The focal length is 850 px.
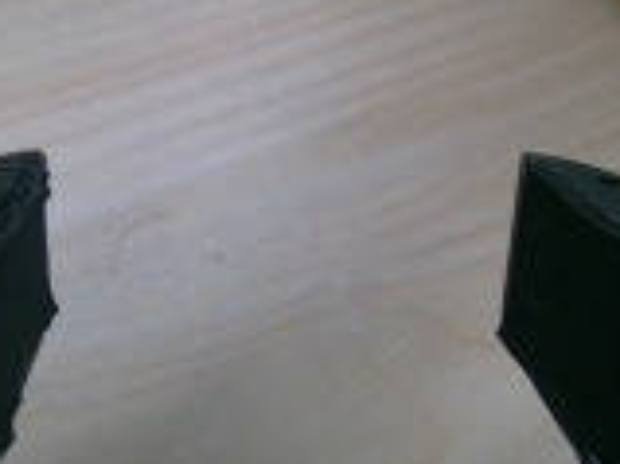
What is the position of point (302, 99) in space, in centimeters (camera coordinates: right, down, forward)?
(-0.2, -2.5, 16.1)

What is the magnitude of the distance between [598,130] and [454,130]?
29 mm

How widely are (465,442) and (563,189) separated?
0.06 m

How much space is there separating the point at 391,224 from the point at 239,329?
0.111 ft

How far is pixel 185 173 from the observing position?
0.15 meters

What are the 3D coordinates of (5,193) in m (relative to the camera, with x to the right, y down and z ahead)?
(-0.032, -0.004, 0.085)

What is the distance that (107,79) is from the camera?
0.510ft

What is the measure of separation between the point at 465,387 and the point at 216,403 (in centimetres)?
4.0

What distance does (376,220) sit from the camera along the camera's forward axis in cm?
15.2

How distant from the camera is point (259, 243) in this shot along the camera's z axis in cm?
14.6

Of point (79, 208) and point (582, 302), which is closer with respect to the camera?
point (582, 302)

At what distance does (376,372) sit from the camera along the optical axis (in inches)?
5.49

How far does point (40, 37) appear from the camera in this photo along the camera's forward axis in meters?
0.16

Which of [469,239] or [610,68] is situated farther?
[610,68]

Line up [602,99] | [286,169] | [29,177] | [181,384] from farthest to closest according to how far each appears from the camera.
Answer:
[602,99] > [286,169] > [181,384] > [29,177]

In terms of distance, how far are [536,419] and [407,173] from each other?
0.05 meters

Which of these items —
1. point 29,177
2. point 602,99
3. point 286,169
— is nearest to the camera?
point 29,177

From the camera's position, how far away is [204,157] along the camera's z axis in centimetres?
15.2

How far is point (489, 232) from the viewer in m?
0.16

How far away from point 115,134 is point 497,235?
0.07m

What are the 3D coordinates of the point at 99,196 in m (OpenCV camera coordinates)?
(-0.037, -0.006, 0.144)

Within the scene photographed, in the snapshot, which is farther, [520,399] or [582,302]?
[520,399]

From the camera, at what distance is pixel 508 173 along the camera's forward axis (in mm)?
163
